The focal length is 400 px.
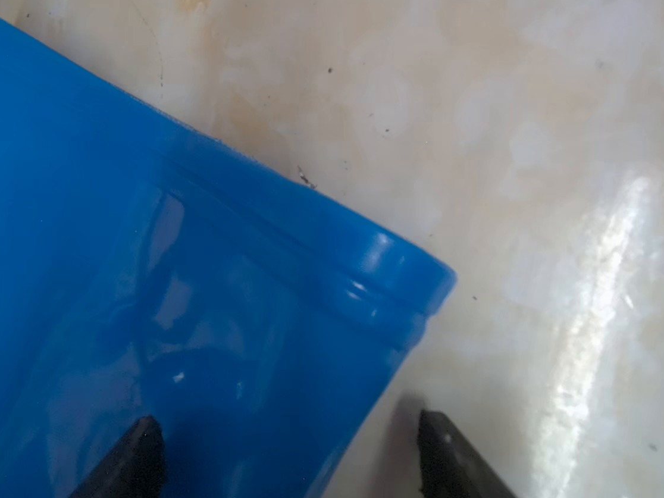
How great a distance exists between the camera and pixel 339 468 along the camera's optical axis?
11.1 cm

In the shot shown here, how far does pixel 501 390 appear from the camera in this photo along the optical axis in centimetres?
10.5

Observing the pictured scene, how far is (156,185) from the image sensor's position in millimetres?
98

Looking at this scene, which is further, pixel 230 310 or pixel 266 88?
pixel 266 88

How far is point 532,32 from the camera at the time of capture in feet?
0.341

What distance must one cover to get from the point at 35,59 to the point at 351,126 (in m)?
0.092

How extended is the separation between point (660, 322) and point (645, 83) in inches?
2.02

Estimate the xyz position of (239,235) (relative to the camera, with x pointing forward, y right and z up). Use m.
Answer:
(0.093, -0.022, 0.003)

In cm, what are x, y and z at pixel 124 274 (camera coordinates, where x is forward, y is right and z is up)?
(10.0, -5.5, -0.6)

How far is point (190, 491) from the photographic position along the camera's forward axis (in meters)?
0.093

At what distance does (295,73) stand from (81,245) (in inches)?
3.00

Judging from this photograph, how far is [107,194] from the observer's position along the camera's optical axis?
10.1 cm

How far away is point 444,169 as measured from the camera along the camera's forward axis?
0.351 feet

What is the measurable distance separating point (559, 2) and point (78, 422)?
159 millimetres

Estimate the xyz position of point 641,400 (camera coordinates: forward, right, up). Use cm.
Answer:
(10.0, 6.7, -3.1)

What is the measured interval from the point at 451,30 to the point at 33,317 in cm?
13.6

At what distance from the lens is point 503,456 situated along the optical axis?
10.4 cm

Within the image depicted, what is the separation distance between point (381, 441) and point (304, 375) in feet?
0.109

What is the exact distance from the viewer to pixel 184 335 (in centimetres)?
9.5
